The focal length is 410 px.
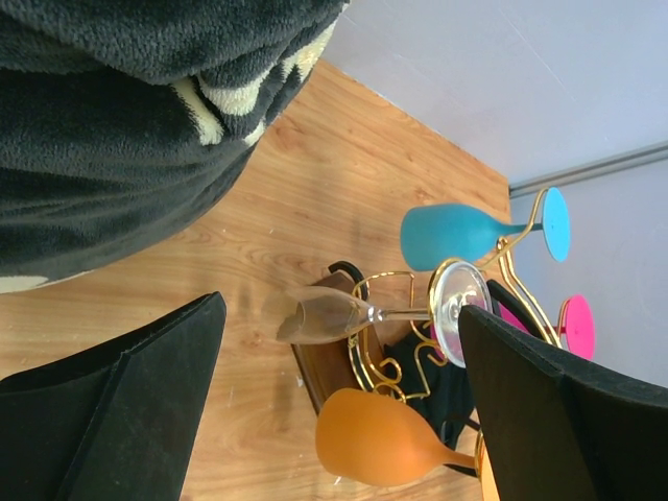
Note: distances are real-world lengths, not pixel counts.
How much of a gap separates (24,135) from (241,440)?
1.344 ft

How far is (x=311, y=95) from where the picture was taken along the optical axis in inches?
23.64

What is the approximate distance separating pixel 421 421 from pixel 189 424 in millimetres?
266

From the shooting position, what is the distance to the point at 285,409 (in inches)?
19.25

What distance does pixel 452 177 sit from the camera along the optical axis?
0.843 meters

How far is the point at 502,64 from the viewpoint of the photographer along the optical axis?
2.054 feet

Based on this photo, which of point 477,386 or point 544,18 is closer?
point 477,386

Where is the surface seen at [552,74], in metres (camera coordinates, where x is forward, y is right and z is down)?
(0.647, 0.341, -0.288)

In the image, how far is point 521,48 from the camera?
593 mm

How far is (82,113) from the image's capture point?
0.116 meters

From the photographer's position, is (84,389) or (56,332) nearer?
(84,389)

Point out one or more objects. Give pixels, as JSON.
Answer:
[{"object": "clear glass", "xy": [334, 314]}, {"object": "orange glass", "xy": [381, 437]}]

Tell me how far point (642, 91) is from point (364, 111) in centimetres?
46.9

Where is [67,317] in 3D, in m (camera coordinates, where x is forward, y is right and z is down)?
(0.354, -0.240, 0.056)

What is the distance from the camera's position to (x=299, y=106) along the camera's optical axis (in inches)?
22.85

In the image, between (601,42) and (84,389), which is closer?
(84,389)

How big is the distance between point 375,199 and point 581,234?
22.40 inches

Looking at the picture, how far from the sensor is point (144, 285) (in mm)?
402
